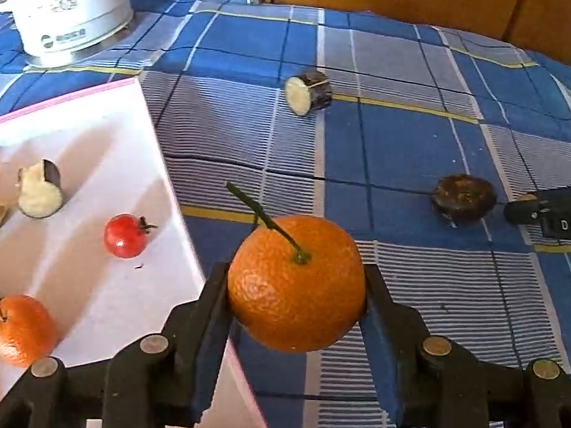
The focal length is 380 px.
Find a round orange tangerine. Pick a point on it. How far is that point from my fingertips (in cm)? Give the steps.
Where the fingertips would meet: pixel (293, 272), depth ≈ 13.1 cm
Round orange tangerine: pixel (297, 289), depth ≈ 9.4 cm
Forward = object depth - fingertip depth = 9.4 - 13.1 = -3.7 cm
Right of the fingertips ≈ 0.1 cm
Down from the fingertips ≈ -0.5 cm
Straight-line distance = √(forward² + right² + down²) = √((-3.7)² + 0.1² + (-0.5)²) = 3.7 cm
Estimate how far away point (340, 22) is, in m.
0.47
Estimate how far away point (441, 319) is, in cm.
20.6
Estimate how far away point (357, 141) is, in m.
0.31
